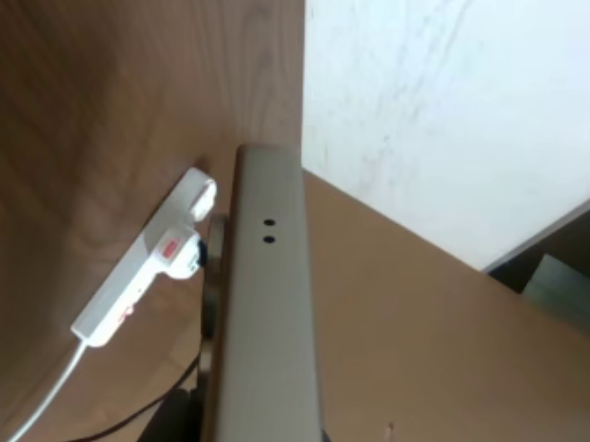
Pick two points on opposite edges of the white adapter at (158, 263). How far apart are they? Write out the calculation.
Real size: about 20.4 cm
Endpoints: (98, 345), (215, 187)
Size in pixels = sqrt((215 - 98)^2 + (345 - 187)^2) = 197 px
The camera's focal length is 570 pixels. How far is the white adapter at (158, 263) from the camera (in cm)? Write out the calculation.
Distance from the camera = focal length * real size / size in pixels = 570 * 20.4 / 197 = 59.0 cm
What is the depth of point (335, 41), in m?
0.651
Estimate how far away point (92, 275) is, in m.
0.544
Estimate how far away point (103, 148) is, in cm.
42.9
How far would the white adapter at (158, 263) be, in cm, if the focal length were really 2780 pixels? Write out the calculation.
Distance from the camera = focal length * real size / size in pixels = 2780 * 20.4 / 197 = 287.9 cm
